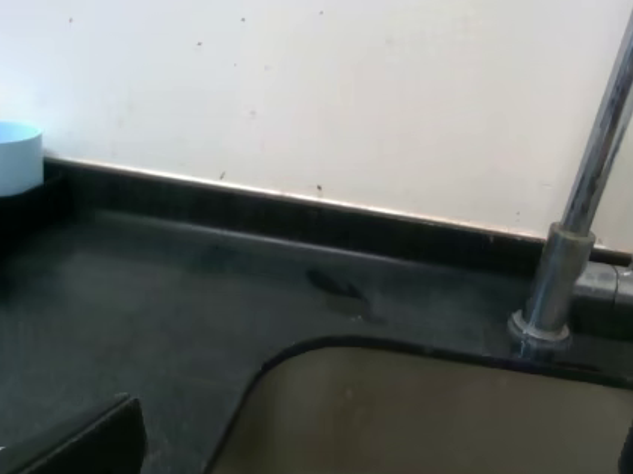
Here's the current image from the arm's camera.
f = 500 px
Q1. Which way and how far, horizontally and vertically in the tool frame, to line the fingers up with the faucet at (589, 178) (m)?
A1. 0.151 meters to the right, 0.046 meters down.

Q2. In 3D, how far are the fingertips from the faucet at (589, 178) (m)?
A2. About 0.331 meters.

